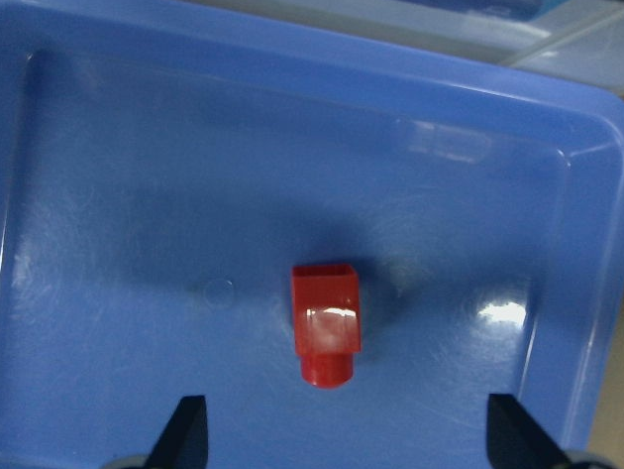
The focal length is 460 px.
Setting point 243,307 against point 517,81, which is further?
point 243,307

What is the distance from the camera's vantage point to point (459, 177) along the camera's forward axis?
0.24 m

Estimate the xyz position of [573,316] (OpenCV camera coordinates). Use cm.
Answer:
(13.5, 4.2, 23.4)

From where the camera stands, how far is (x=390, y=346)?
0.25 meters

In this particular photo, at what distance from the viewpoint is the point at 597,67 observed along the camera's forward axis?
23.9 cm

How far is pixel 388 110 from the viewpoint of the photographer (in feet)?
0.77

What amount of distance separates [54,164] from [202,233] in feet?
0.27

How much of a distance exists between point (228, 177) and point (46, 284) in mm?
108

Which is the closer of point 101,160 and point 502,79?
point 502,79

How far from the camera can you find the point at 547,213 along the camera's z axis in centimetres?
24.6

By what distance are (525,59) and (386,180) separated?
0.10 metres

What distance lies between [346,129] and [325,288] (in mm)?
83

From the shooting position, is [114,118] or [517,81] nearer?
[517,81]

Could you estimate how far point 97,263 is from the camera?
237mm

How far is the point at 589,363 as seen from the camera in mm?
227

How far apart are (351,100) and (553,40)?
4.37 inches

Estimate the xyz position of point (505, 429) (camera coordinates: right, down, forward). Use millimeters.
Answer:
(56, 56, 131)

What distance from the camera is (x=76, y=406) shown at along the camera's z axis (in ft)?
0.80

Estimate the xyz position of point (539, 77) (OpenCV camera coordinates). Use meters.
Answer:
(0.104, -0.072, 0.208)

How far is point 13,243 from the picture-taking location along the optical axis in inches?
9.18

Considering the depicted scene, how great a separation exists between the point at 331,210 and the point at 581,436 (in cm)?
17.1
